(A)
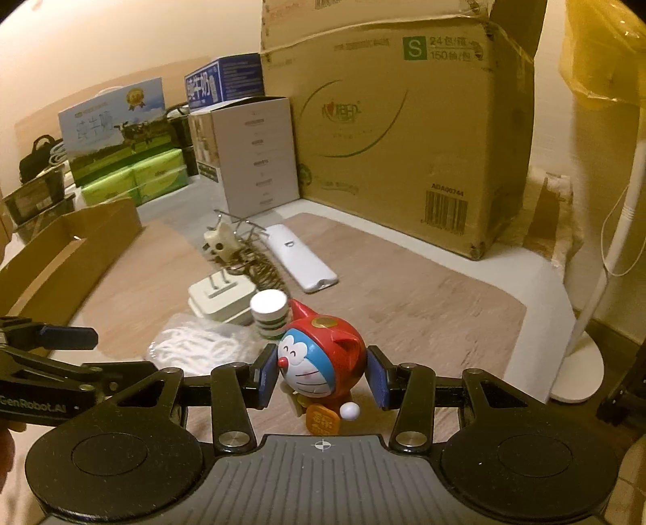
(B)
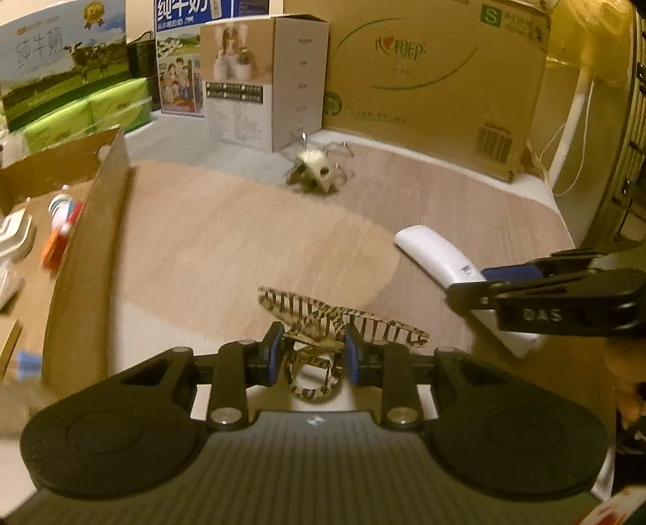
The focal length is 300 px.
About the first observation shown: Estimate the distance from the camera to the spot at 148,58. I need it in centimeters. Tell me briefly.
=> About 121.4 cm from the camera.
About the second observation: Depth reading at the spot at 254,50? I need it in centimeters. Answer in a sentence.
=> The depth is 29.5 cm.
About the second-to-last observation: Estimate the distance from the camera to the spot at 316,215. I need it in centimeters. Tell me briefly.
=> 45.0 cm or so.
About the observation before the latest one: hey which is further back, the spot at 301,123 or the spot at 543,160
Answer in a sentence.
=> My answer is the spot at 543,160.
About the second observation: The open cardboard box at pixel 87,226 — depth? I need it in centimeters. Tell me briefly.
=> Estimated at 16.6 cm.
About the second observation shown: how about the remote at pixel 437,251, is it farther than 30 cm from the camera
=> No
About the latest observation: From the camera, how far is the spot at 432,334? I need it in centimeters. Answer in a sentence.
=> That's 18.6 cm.
